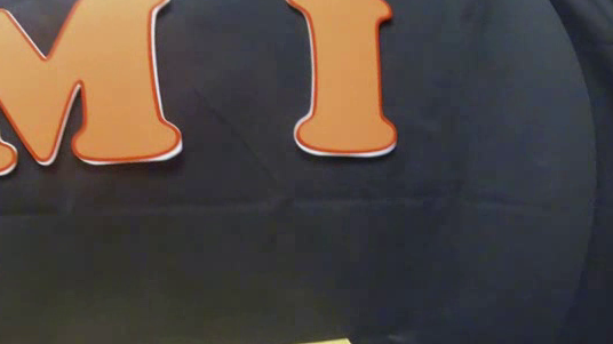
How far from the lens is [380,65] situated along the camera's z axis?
0.523 m

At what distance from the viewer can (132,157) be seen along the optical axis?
444 mm

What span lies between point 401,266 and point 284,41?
0.423 m

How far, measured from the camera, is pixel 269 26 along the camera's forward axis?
477mm

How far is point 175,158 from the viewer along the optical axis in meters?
0.463

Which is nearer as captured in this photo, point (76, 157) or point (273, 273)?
point (76, 157)

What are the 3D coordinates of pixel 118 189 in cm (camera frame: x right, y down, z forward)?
(-24.8, 2.0, 44.7)

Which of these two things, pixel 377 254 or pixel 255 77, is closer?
pixel 255 77

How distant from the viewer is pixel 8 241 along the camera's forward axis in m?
0.409

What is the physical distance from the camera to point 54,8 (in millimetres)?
389

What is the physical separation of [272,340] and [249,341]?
40 mm

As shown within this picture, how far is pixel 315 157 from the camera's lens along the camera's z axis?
516 mm

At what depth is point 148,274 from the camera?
1.576 ft

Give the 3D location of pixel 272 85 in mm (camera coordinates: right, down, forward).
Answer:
(-37, -131, 485)

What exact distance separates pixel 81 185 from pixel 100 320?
25.8cm

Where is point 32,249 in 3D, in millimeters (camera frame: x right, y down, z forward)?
(-398, 117, 422)

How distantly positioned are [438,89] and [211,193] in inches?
15.75

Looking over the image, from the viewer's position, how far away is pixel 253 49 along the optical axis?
472mm

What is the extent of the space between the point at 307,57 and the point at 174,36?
6.92 inches

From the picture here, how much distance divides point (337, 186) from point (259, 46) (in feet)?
0.793

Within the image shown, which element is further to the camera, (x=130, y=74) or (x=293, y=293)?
(x=293, y=293)
